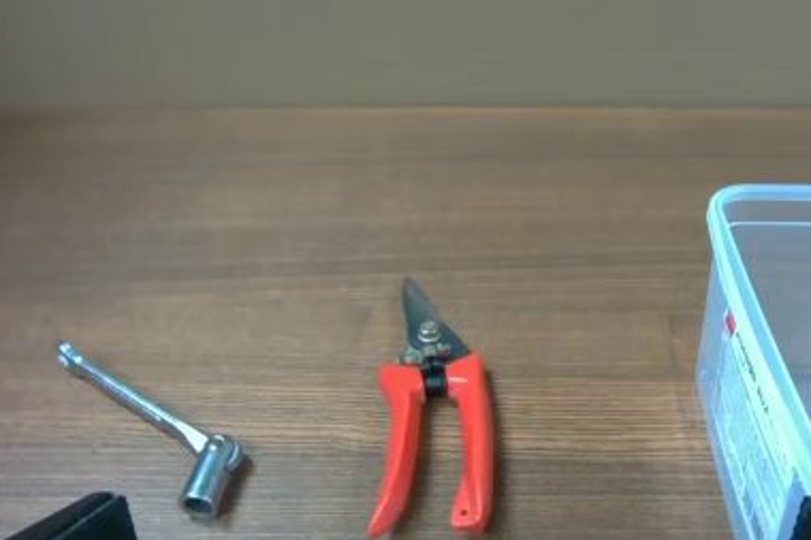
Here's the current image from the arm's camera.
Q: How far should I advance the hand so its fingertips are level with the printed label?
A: 105mm forward.
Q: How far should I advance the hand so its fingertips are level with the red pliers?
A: 213mm forward.
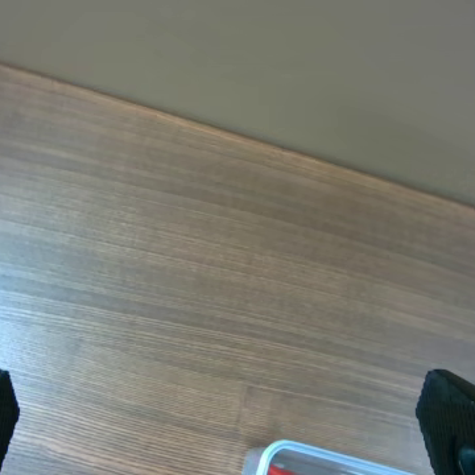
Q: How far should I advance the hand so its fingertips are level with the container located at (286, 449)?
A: 137mm forward.
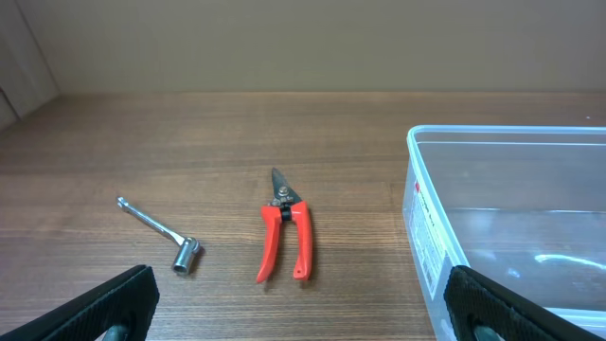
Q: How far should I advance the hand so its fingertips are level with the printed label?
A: 111mm forward.
